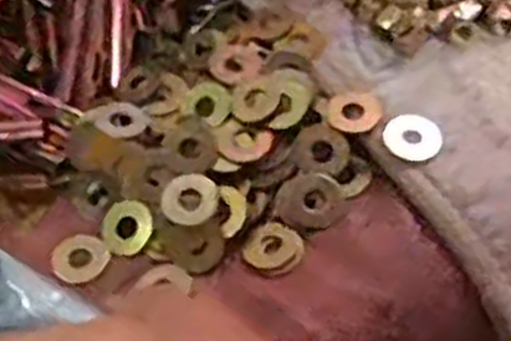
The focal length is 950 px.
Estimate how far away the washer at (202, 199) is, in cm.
42.1
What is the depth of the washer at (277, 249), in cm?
41.3
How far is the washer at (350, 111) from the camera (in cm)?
43.9
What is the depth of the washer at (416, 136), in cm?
42.7
